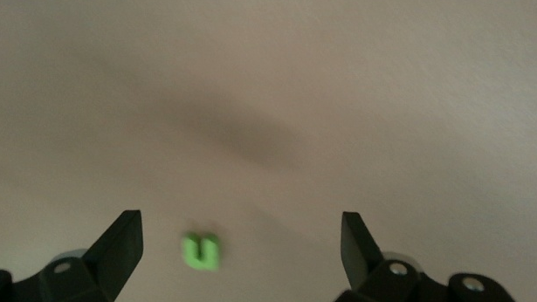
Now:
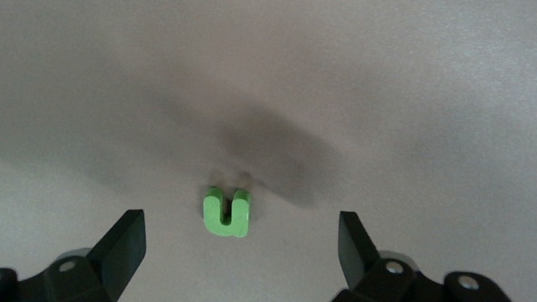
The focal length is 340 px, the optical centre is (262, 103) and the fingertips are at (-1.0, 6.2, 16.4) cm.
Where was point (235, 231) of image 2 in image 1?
[209, 265]
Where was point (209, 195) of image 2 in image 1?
[186, 237]
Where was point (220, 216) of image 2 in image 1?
[195, 254]
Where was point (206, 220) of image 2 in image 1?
[184, 256]
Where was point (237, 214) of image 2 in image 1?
[209, 252]
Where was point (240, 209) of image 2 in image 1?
[209, 248]
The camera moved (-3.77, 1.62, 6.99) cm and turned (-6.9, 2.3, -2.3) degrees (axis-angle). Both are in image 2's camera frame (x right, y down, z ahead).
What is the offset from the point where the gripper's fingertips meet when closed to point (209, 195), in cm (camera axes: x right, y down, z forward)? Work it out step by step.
Match in image 1: (186, 237)
Lens distortion: small
With the camera's turn undone = (186, 237) rotated by (6.9, -2.3, 2.3) degrees = (170, 189)
Disparity in x = 170 - 209 = -39 px
Pixels from centre = 170 - 262 = -92 px
Depth = (focal length * move right - pixels from centre * move ahead) / disparity = (340 * (-3.77) - (-92) * 6.99) / (-39) = (-1281.8 - (-643.08)) / (-39) = -638.72 / (-39) = 16.4 cm
Right of the camera = (x - centre x) * depth / focal length = (209 - 262) * 16.4 / 340 = -2.6 cm
Down from the camera = (y - centre y) * depth / focal length = (195 - 103) * 16.4 / 340 = 4.4 cm
Offset = (right, down, depth) - fingertips = (-2.6, 4.4, 16.4) - (-1.0, 6.2, 16.4) = (-1.6, -1.8, 0.0) cm
Is that point where the fingertips would close? maybe
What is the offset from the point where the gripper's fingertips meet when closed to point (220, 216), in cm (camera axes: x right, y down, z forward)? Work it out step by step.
Match in image 1: (195, 254)
Lens distortion: small
With the camera's turn undone = (195, 254) rotated by (6.9, -2.3, 2.3) degrees = (179, 205)
Disparity in x = 179 - 220 = -41 px
Pixels from centre = 179 - 262 = -83 px
Depth = (focal length * move right - pixels from centre * move ahead) / disparity = (340 * (-3.77) - (-83) * 6.99) / (-41) = (-1281.8 - (-580.17)) / (-41) = -701.63 / (-41) = 17.1 cm
Right of the camera = (x - centre x) * depth / focal length = (220 - 262) * 17.1 / 340 = -2.1 cm
Down from the camera = (y - centre y) * depth / focal length = (216 - 103) * 17.1 / 340 = 5.7 cm
Offset = (right, down, depth) - fingertips = (-2.1, 5.7, 17.1) - (-1.0, 6.2, 16.4) = (-1.1, -0.5, 0.7) cm
Is that point where the fingertips would close? maybe
